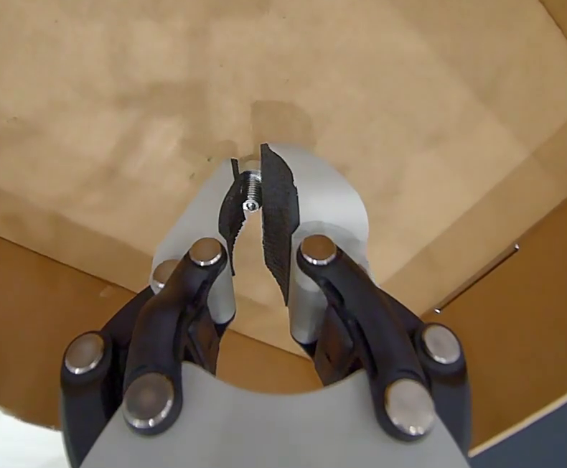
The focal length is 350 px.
Q1. Estimate how far point x=171, y=181 lies from point x=82, y=13 in the physical scene. Answer in cm.
A1. 7

Q2. the depth at point x=553, y=61 in cm?
A2. 12

Q3. How much farther from the viewer is point x=171, y=181 than point x=82, y=13 in cm?
A3. 4

Q4. Depth of point x=431, y=95 from the viewer in cm?
A4. 12

